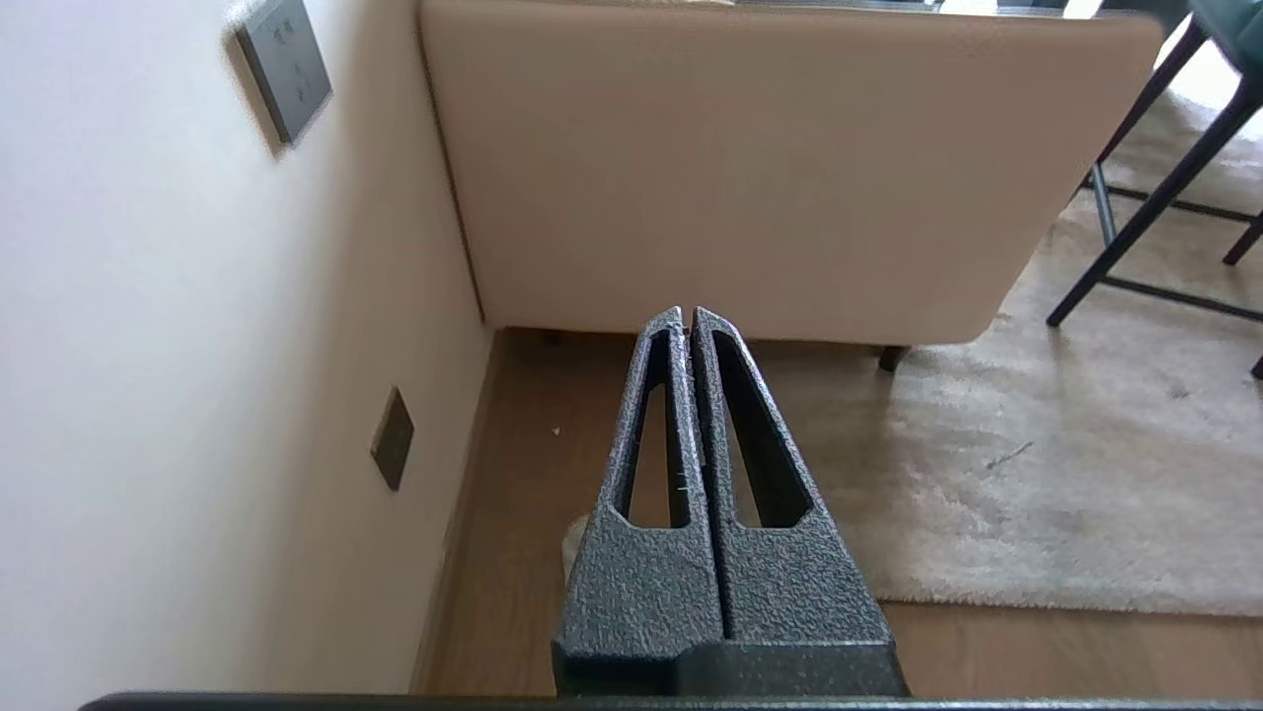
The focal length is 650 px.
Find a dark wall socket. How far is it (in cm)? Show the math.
Location: (392, 442)
Edge pixels: (383, 477), (403, 399)
Size in pixels = sqrt((403 - 383)^2 + (477 - 399)^2) = 81 px
Real size ≈ 8.6 cm
Distance = focal length * real size / size in pixels = 650 * 8.6 / 81 = 69.0 cm
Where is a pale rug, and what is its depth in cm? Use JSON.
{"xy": [1037, 470], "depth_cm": 109.7}
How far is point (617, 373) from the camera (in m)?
1.21
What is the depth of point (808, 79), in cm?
73.3
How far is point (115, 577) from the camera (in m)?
0.32
